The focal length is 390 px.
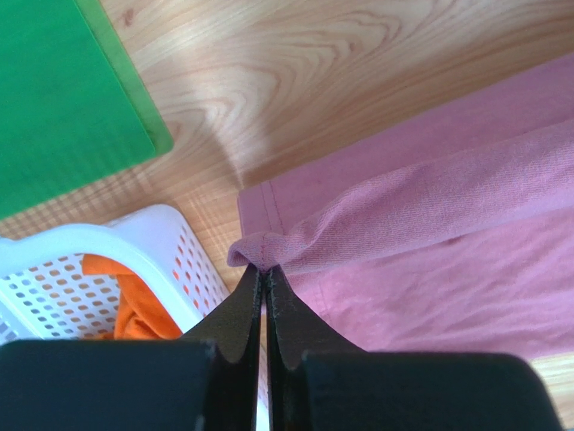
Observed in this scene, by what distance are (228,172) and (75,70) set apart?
10.9 centimetres

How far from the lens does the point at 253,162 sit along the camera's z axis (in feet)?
0.816

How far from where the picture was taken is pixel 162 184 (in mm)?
259

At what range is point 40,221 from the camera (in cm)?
27.8

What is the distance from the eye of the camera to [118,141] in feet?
0.800

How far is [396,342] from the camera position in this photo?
0.314 metres

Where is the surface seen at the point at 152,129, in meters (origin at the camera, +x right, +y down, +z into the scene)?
(-0.085, -0.055, 0.241)

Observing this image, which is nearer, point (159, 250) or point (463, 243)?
point (159, 250)

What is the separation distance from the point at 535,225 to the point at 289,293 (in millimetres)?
214

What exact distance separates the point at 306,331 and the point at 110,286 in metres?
0.266

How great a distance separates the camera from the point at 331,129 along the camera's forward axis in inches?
9.29

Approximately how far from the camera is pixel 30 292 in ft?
1.022

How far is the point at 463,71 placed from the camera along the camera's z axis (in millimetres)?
218

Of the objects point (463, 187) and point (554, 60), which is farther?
point (554, 60)

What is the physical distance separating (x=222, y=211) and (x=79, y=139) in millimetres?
103

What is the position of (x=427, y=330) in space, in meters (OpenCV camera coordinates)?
(0.108, 0.089, 0.304)

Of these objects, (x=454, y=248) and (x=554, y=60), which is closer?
(x=554, y=60)

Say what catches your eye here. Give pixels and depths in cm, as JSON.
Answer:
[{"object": "dusty-rose t-shirt", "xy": [489, 251], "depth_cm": 26.5}, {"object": "orange t-shirt", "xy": [134, 310], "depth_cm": 25.1}]
